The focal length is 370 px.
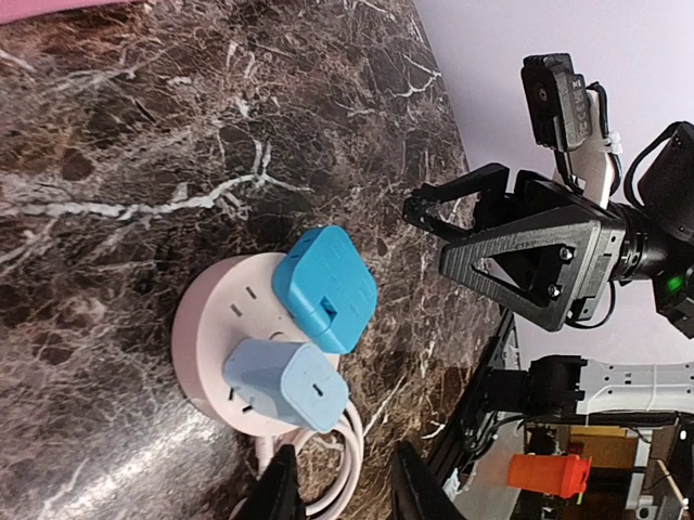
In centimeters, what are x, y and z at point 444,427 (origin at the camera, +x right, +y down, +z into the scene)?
(12.8, 19.9, 40.5)

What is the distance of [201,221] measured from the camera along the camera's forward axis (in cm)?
19.5

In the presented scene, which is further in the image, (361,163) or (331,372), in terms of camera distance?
(361,163)

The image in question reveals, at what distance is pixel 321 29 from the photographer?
0.945ft

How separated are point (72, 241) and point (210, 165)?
9.0 cm

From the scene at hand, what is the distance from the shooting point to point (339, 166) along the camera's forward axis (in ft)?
0.955

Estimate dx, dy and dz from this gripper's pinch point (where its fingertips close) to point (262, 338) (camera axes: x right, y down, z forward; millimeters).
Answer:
(-41, -15, 93)

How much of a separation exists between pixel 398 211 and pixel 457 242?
190 mm

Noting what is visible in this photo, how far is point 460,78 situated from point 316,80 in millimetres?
379

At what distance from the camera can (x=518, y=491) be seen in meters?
0.731

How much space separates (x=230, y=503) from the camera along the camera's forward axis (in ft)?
0.612

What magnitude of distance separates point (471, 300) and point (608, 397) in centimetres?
23.2

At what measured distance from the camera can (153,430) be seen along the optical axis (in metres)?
0.160

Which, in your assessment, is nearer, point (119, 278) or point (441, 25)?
point (119, 278)

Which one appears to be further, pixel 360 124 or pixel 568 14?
pixel 568 14

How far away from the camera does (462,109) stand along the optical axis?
1.846 ft

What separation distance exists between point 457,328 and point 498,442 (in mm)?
306

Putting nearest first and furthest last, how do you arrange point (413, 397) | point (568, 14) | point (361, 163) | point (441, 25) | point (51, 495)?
1. point (51, 495)
2. point (361, 163)
3. point (413, 397)
4. point (568, 14)
5. point (441, 25)

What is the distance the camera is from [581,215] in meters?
0.155

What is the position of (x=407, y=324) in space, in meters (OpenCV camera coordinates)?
(0.067, 0.060, 0.350)

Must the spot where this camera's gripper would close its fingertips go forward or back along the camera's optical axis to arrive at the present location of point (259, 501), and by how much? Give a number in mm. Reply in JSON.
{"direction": "back", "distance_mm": 31}

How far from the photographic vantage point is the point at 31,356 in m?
0.120

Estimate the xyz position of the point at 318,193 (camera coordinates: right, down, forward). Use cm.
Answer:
(-1.4, -5.0, 26.9)

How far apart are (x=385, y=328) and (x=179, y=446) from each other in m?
0.201

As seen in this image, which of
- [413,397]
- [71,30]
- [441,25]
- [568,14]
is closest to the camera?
[71,30]

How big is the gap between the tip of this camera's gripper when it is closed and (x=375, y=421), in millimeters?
227

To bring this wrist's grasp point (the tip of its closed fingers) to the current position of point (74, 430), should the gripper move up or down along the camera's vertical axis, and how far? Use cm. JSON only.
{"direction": "down", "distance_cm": 2.4}
